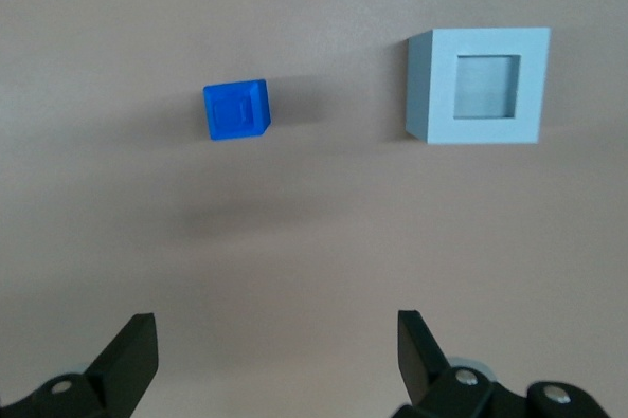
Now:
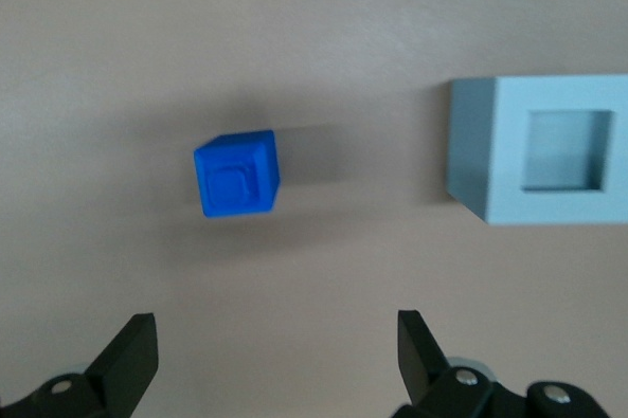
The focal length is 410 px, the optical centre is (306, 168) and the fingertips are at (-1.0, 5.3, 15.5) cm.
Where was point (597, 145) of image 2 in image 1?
[511, 84]
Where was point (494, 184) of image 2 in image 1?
[431, 113]
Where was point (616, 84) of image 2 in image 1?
[522, 35]
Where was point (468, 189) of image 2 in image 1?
[417, 122]
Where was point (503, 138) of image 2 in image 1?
[438, 76]
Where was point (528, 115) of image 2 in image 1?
[457, 59]
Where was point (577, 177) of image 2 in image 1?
[497, 109]
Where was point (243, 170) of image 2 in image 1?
[241, 101]
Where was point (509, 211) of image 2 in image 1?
[444, 133]
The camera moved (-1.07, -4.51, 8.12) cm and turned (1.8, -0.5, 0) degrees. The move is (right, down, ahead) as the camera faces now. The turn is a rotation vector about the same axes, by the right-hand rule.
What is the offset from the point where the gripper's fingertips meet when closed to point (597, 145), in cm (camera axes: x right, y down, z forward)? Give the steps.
Same point in image 1: (511, 84)
Lens distortion: small
With the camera's turn undone = (511, 84) rotated by (-1.8, 0.5, 0) degrees = (514, 97)
Disparity in x = 514 - 597 = -83 px
Pixels from centre = 514 - 306 = 208 px
Depth = (focal length * move right - pixels from centre * move ahead) / disparity = (410 * (-1.07) - 208 * 8.12) / (-83) = (-438.7 - 1688.96) / (-83) = -2127.66 / (-83) = 25.6 cm
Right of the camera ≈ 18.4 cm
Down from the camera ≈ -1.5 cm
From the fingertips = (right, down, depth) - fingertips = (18.4, -1.5, 25.6) - (-1.0, 5.3, 15.5) = (19.4, -6.8, 10.1) cm
Is that point where the fingertips would close? no
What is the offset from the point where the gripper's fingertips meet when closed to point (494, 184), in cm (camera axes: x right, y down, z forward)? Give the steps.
Same point in image 1: (431, 113)
Lens distortion: small
With the camera's turn undone = (431, 113) rotated by (-1.8, 0.5, 0) degrees = (434, 126)
Disparity in x = 434 - 494 = -60 px
Pixels from centre = 434 - 306 = 128 px
Depth = (focal length * move right - pixels from centre * move ahead) / disparity = (410 * (-1.07) - 128 * 8.12) / (-60) = (-438.7 - 1039.36) / (-60) = -1478.06 / (-60) = 24.6 cm
Right of the camera = (x - centre x) * depth / focal length = (494 - 306) * 24.6 / 410 = 11.3 cm
Down from the camera = (y - centre y) * depth / focal length = (184 - 168) * 24.6 / 410 = 1.0 cm
From the fingertips = (right, down, depth) - fingertips = (11.3, 1.0, 24.6) - (-1.0, 5.3, 15.5) = (12.3, -4.3, 9.1) cm
Is that point where the fingertips would close? no
